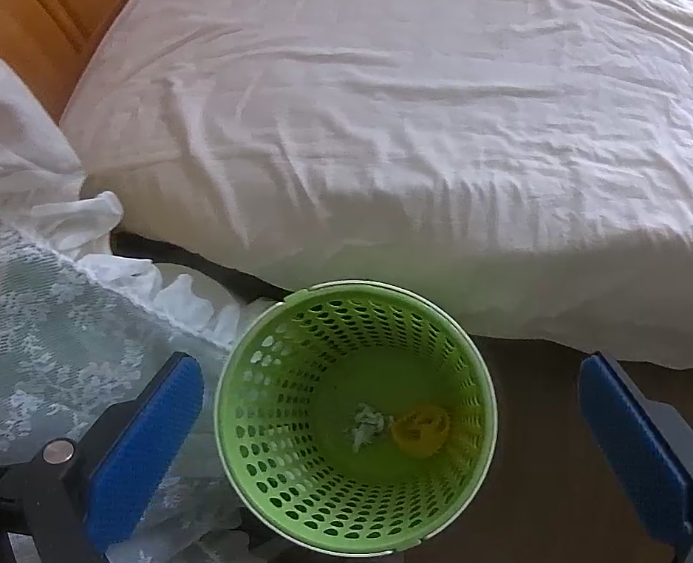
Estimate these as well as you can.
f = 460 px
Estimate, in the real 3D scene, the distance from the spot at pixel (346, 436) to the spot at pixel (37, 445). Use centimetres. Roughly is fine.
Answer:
Close to 43 centimetres.
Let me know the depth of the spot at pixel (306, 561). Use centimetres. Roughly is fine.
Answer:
I'd estimate 85 centimetres.
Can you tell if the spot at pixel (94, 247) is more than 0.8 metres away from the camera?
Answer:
no
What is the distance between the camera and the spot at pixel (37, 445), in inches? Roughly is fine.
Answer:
The camera is 12 inches from the spot at pixel (37, 445).
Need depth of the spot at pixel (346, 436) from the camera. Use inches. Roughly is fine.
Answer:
Around 25 inches.
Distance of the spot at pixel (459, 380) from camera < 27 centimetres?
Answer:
no
